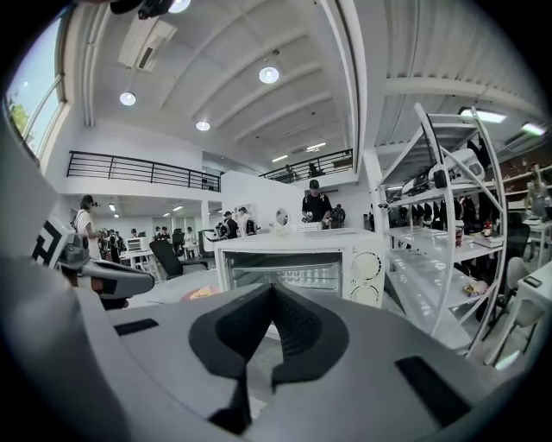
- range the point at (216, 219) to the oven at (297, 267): 5.75 m
